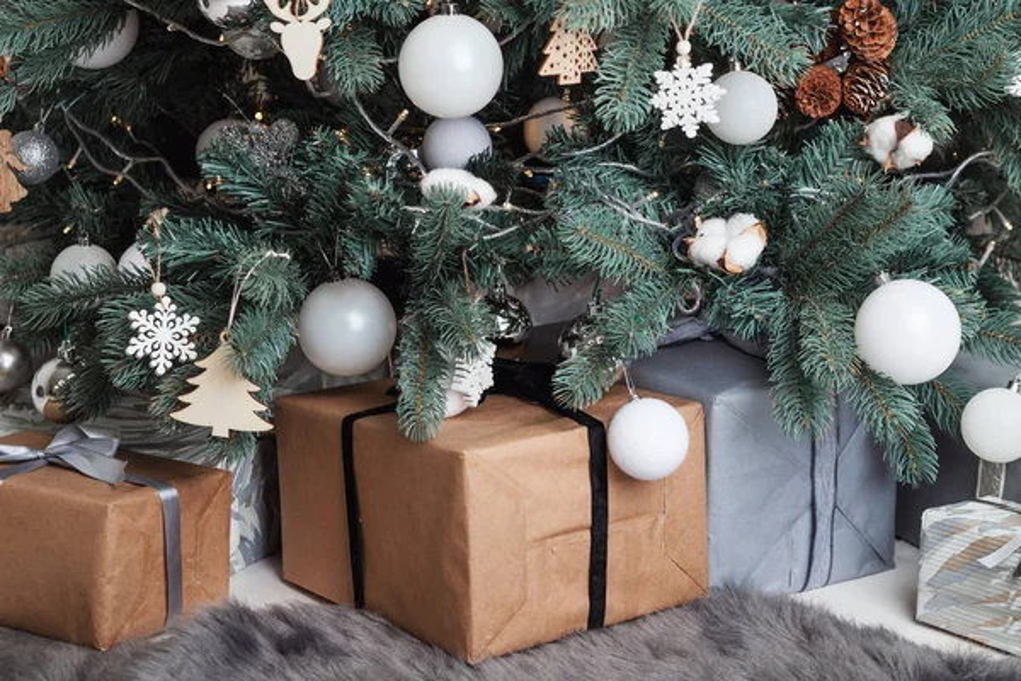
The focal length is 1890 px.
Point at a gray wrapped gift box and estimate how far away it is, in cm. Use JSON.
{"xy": [778, 477], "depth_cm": 155.6}
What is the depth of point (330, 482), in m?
1.562
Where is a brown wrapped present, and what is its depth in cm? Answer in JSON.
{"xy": [484, 518], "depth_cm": 142.2}
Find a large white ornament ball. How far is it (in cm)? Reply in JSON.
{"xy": [907, 331], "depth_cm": 138.8}
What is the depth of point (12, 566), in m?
1.498
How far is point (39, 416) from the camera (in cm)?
172.5
